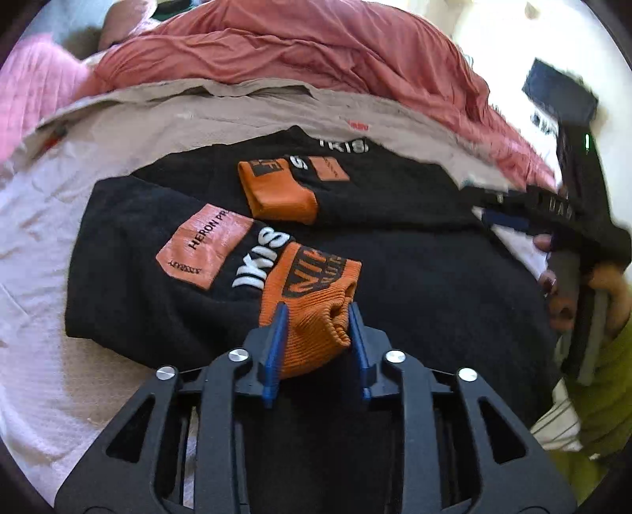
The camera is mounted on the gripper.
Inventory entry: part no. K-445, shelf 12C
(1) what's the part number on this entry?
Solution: K-445
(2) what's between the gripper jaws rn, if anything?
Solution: The blue-tipped jaws are around the orange ribbed cuff of a black sleeve.
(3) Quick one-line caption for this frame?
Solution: A gripper reaches for the orange cuff of a black top being folded on a bed, while a person holds a second device at the right.
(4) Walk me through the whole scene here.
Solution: A black long-sleeved top with orange cuffs lies on a bed with a pale cover, its sleeves folded across it. A rumpled salmon-pink blanket is bunched up behind it. A gripper with blue-tipped jaws is in front at the orange cuff, and a hand on the right holds another black device.
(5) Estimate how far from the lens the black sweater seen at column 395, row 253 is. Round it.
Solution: Estimated at 21cm.
